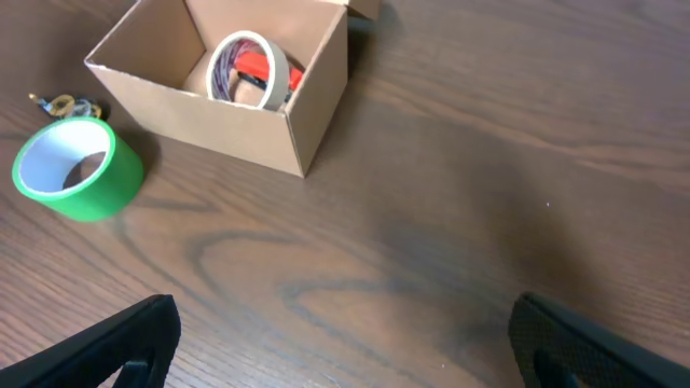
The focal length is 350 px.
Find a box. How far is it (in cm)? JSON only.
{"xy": [147, 60], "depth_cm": 35.3}
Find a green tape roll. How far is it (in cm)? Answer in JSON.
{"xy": [76, 138], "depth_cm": 34.6}
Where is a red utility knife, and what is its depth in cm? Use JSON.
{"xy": [252, 63], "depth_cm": 37.9}
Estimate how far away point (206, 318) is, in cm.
29.3
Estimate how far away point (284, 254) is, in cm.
31.6
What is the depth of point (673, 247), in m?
0.306
